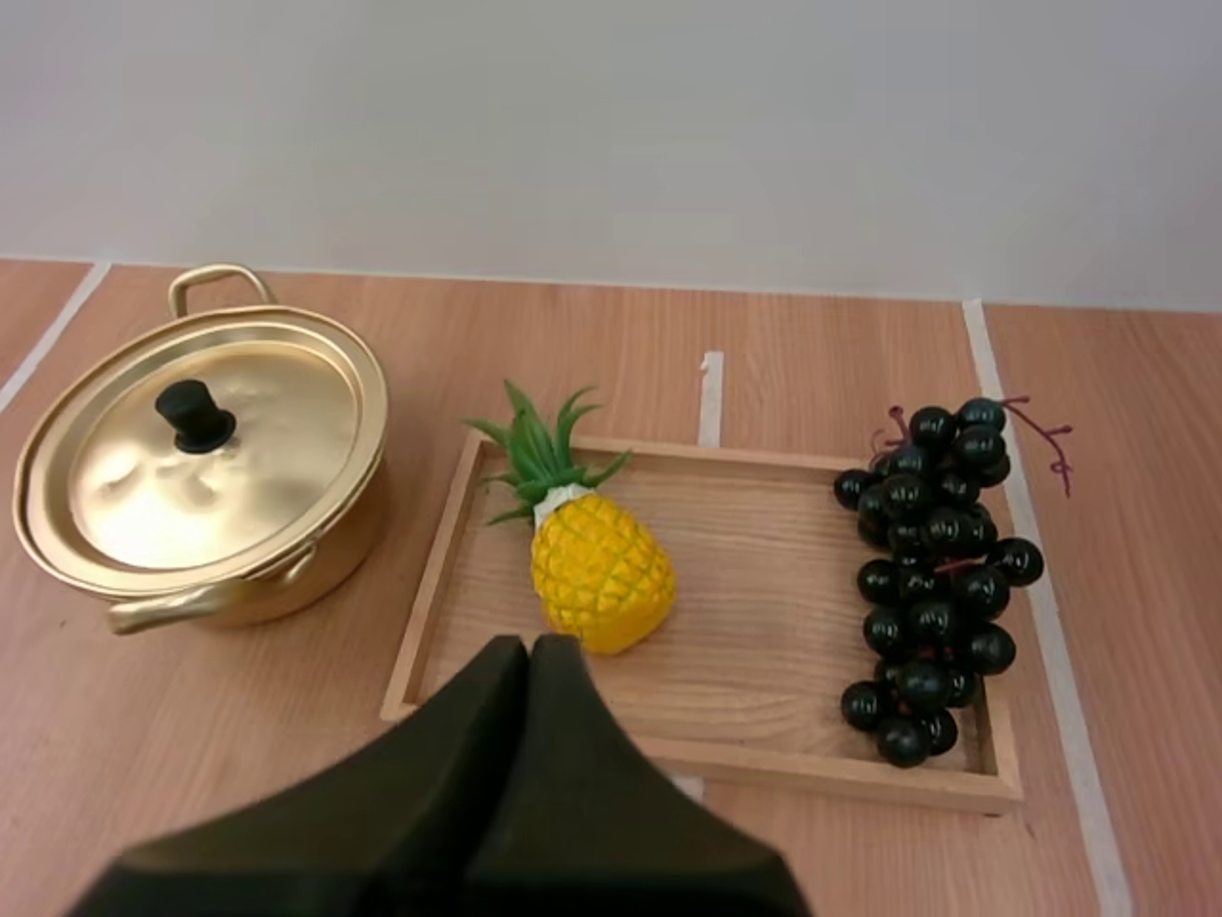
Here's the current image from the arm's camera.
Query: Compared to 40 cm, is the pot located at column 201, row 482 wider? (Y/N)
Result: N.
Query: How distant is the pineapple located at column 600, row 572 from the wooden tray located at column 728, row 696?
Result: 8.5 cm.
